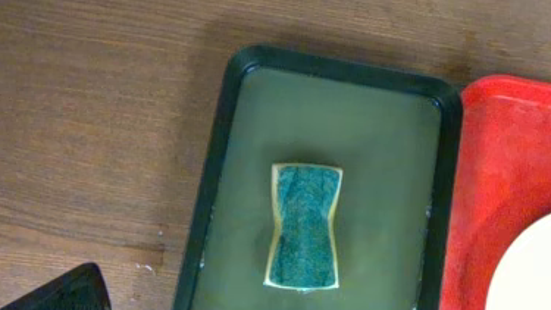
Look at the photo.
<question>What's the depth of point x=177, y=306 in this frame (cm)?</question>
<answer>36.7 centimetres</answer>
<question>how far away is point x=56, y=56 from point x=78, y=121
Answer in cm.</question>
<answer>6.0 centimetres</answer>
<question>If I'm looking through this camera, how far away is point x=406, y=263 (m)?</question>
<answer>0.378 metres</answer>
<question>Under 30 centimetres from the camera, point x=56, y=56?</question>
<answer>no</answer>
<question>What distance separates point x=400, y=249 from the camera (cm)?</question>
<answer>38.0 centimetres</answer>
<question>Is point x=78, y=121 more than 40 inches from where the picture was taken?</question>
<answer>no</answer>
